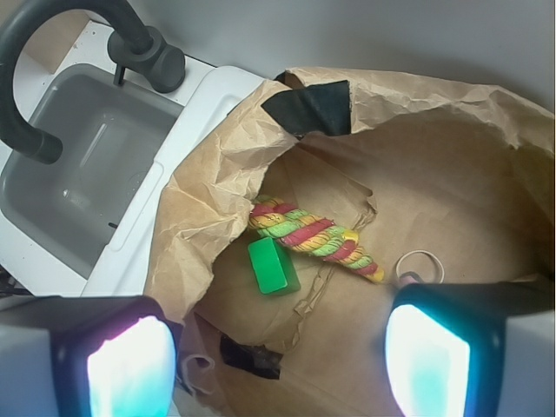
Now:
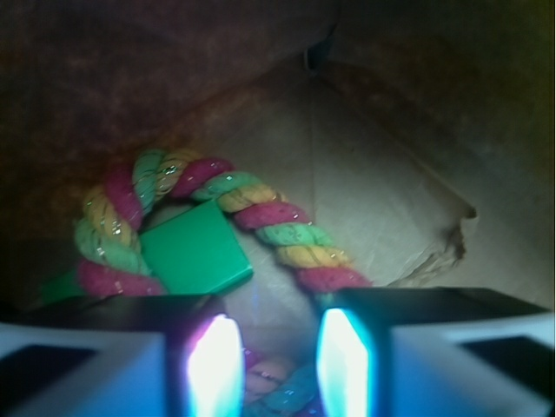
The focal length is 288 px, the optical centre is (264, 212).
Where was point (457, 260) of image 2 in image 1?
[374, 214]
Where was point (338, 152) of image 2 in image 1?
[303, 177]
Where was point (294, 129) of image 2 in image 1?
[277, 171]
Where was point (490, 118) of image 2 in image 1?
[371, 140]
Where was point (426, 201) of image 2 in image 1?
[352, 189]
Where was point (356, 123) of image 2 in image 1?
[308, 158]
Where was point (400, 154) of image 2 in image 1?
[334, 168]
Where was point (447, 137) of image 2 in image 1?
[356, 152]
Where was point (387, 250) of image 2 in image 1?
[340, 219]
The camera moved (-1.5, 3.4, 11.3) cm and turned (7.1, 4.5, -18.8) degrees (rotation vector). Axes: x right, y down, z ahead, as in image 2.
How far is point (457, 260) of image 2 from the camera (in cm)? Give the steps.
In image 1: (374, 214)
Lens distortion: too large to triangulate
Estimated depth: about 10.4 cm
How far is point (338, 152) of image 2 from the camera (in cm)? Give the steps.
In image 1: (303, 177)
Lens distortion: small
Without the rotation = (303, 177) rotated by (-7.1, -4.5, 18.8) degrees = (284, 223)
Parallax in y = 223 - 152 = 71 px
Pixels from centre = 223 - 212 = 11 px
Depth = (focal length * move down - pixels from centre * move ahead) / parallax = (288 * 3.4 - 11 * 11.3) / 71 = (979.2 - 124.3) / 71 = 854.9 / 71 = 12.0 cm
